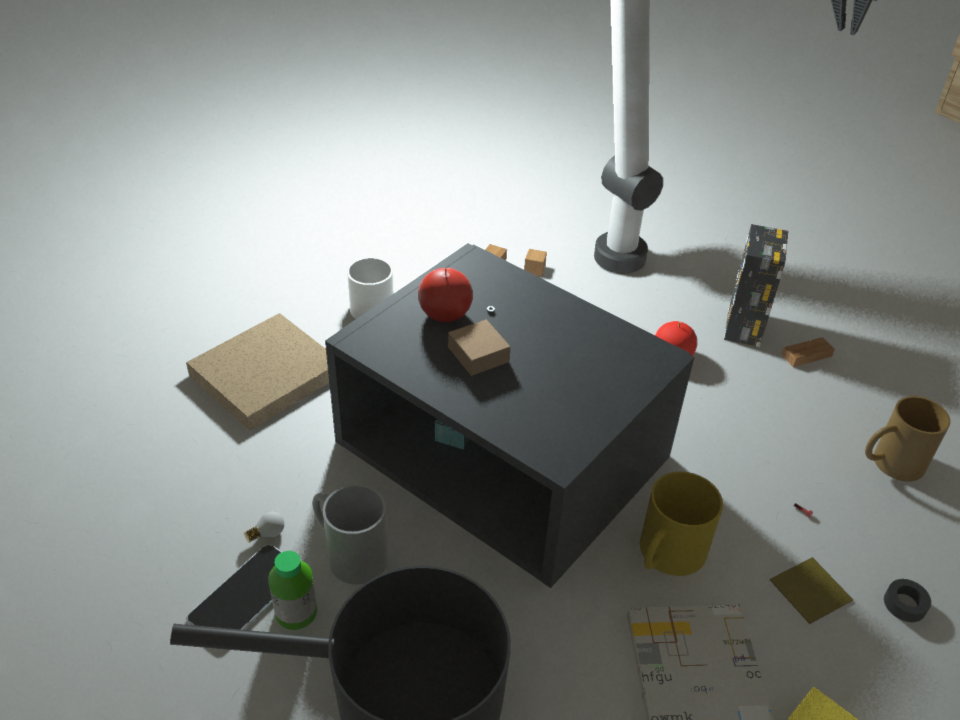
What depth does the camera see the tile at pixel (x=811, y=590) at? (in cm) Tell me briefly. Close to 125 cm.
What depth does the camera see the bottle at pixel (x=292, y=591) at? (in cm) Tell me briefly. Close to 114 cm.
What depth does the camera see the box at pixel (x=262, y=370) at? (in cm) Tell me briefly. Close to 149 cm.
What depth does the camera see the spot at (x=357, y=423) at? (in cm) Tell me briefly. Close to 142 cm.
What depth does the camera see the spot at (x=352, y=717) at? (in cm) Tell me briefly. Close to 102 cm.
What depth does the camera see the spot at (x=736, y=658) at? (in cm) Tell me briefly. Close to 116 cm.
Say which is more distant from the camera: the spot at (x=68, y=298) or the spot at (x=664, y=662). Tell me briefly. The more distant is the spot at (x=68, y=298).
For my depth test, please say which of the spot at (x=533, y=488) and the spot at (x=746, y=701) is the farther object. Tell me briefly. It would be the spot at (x=533, y=488).
